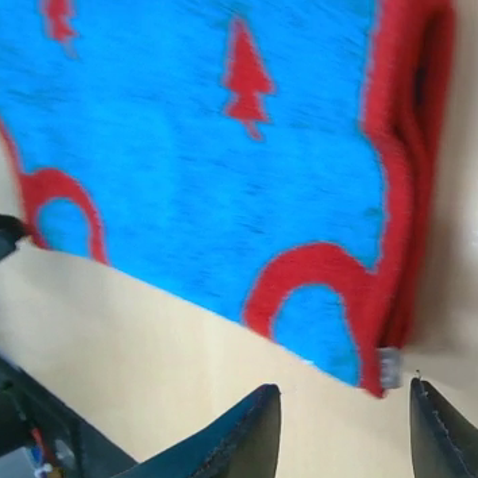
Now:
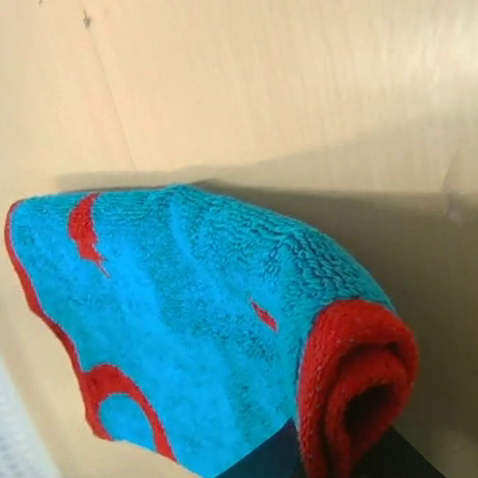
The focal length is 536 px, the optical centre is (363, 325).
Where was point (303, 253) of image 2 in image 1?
out of view
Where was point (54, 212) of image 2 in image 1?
out of view
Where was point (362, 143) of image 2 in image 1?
out of view
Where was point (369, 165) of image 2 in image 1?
out of view
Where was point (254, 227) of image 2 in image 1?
out of view
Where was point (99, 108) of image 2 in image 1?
out of view
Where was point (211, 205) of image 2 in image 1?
out of view
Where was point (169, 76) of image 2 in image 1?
out of view
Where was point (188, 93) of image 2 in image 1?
out of view
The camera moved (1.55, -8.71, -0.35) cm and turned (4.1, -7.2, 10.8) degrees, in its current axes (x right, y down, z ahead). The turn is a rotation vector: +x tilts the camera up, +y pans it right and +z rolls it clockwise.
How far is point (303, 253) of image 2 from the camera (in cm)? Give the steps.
Same point in image 1: out of view, so can't triangulate
Depth ~ 12.5 cm
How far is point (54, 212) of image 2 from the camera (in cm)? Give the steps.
Same point in image 1: out of view, so can't triangulate
Depth ~ 21.7 cm
